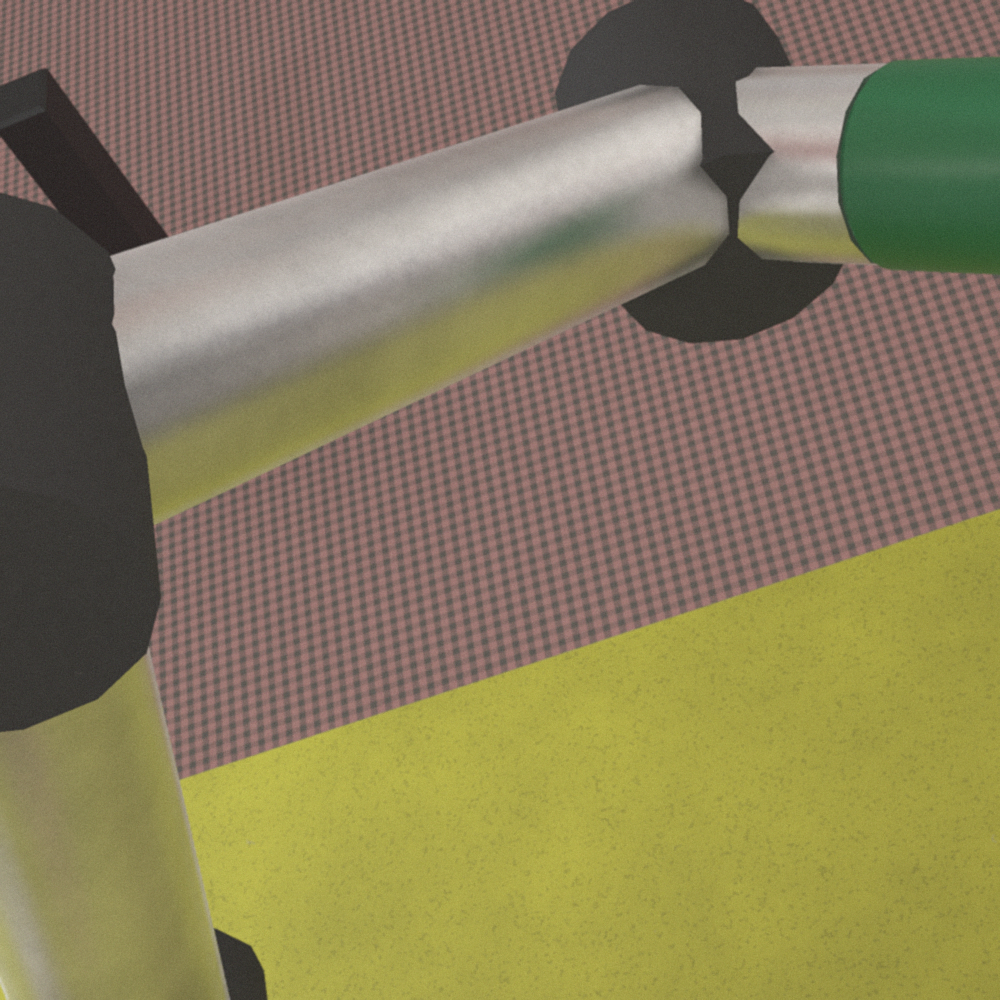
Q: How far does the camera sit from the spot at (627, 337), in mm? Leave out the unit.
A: 1978
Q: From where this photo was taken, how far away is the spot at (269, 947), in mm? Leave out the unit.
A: 813
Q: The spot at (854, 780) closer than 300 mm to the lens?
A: no
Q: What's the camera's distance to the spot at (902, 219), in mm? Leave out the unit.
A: 584
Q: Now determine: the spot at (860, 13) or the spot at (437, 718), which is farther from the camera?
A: spot at (860, 13)
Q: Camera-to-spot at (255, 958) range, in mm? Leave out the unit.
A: 673
